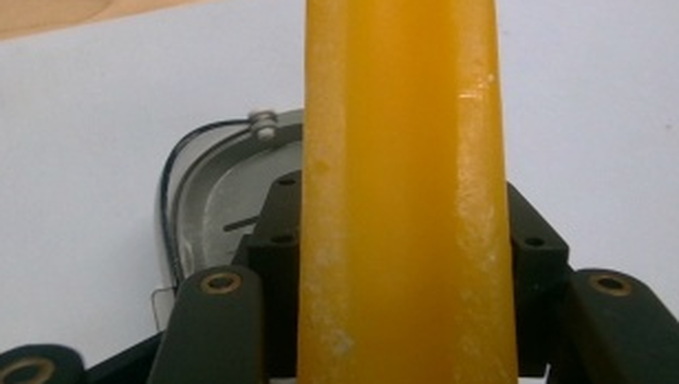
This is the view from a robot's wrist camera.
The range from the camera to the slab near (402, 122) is 7.6cm.
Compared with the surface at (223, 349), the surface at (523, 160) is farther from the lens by 16.8cm.
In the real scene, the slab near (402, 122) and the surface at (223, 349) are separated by 4.3cm, point to point.
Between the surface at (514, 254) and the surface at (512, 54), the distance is 19.8cm.
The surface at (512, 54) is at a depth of 25.0cm.
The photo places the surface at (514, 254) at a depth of 8.1cm.
